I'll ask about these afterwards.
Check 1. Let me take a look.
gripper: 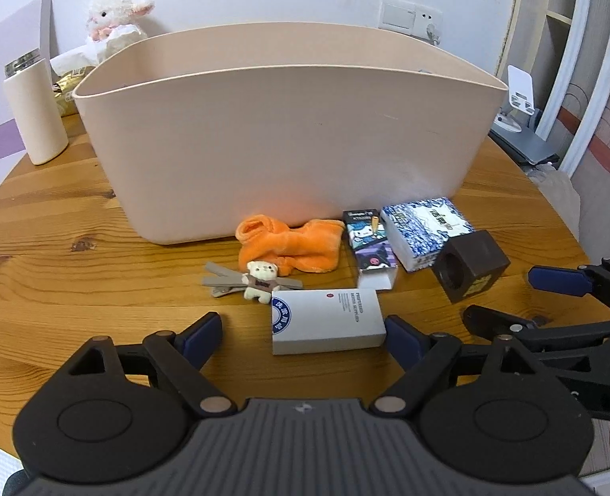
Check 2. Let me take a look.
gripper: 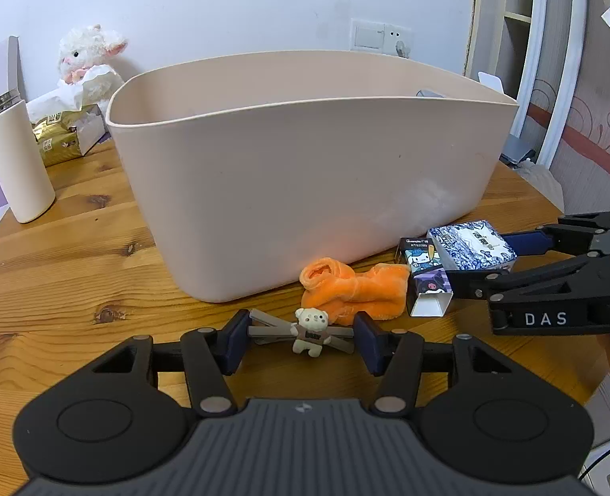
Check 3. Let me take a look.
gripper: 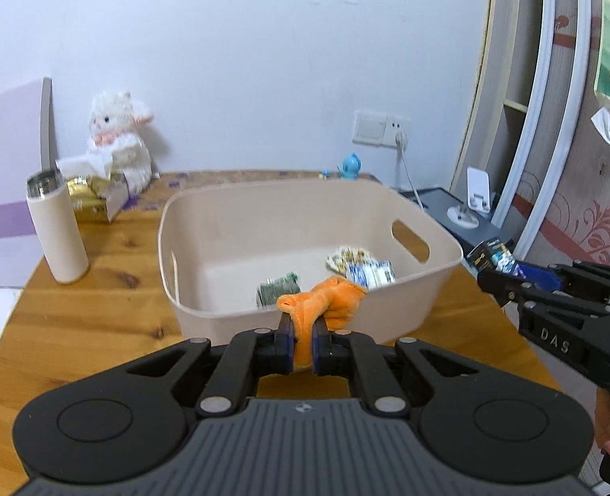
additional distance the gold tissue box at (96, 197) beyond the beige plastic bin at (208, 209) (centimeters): 9
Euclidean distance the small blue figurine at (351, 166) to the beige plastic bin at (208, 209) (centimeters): 45
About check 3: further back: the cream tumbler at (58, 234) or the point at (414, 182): point at (414, 182)
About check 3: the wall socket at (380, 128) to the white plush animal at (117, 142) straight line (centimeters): 64
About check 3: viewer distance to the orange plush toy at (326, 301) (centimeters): 15
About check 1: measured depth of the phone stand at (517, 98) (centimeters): 45
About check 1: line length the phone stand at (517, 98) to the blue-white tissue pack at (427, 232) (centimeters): 55
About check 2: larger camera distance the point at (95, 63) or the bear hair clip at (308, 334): point at (95, 63)
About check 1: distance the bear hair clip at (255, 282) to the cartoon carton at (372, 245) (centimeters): 7
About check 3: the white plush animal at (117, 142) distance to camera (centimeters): 47
